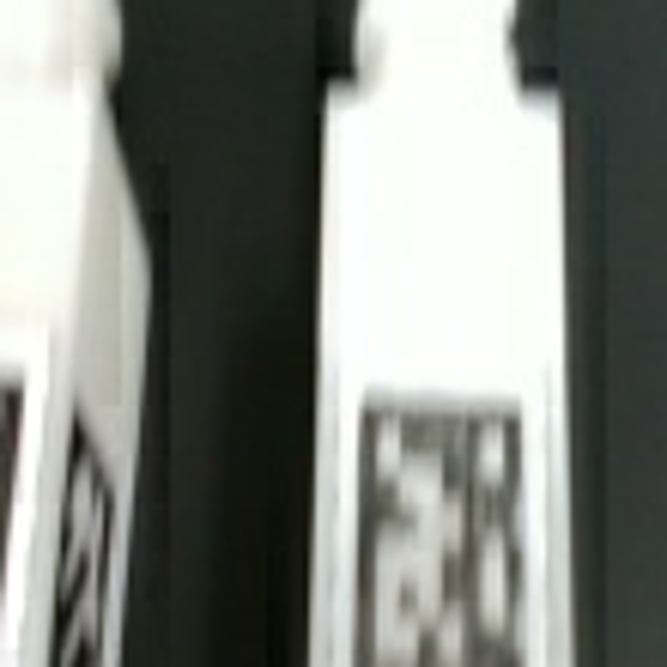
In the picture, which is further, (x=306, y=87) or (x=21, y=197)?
(x=306, y=87)

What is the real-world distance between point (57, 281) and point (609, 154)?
0.300ft

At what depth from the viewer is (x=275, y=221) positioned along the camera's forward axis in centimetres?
16.3

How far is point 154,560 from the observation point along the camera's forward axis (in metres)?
0.148

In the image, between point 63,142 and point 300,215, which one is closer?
point 63,142

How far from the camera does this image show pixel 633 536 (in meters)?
0.145

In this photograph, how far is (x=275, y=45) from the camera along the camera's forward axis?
173 mm

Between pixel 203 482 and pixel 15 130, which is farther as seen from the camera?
pixel 203 482

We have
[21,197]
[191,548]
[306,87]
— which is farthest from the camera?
[306,87]

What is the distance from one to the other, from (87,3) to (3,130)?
0.072 ft

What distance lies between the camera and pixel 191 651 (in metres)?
0.144

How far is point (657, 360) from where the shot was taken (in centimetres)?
15.2

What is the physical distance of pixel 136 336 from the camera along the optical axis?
0.497 ft

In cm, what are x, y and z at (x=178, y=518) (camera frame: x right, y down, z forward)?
(-2.4, 1.6, 14.9)

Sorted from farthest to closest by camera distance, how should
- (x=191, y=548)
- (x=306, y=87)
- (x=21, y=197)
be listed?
(x=306, y=87)
(x=191, y=548)
(x=21, y=197)

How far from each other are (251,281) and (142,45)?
0.032 m

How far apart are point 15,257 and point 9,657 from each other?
0.029m

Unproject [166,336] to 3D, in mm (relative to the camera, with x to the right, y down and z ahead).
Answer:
(-27, 0, 158)

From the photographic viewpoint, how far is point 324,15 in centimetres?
17.4

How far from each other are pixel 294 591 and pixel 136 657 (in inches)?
0.93

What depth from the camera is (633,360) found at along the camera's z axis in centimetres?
15.2

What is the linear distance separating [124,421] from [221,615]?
0.071 feet

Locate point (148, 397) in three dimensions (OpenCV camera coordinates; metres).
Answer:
(-0.029, 0.006, 0.155)
